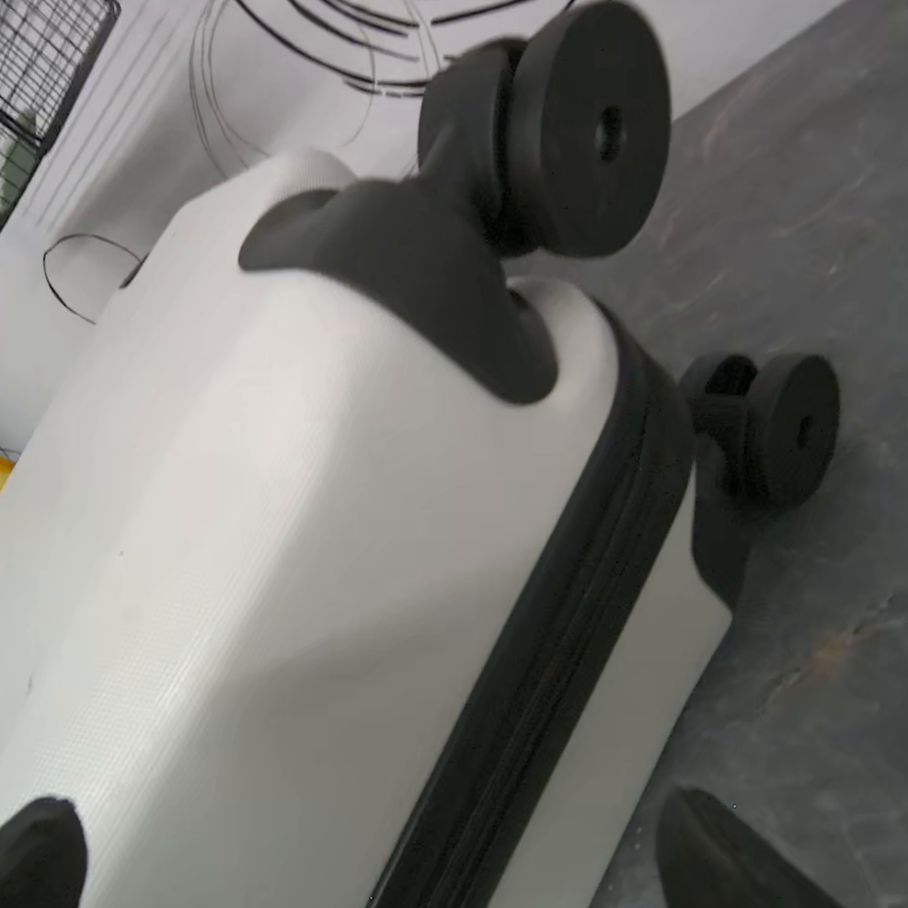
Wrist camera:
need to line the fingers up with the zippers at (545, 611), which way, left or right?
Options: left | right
right
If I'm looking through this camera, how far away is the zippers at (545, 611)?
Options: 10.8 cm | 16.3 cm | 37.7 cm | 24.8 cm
16.3 cm
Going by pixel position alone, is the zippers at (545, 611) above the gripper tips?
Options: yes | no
yes
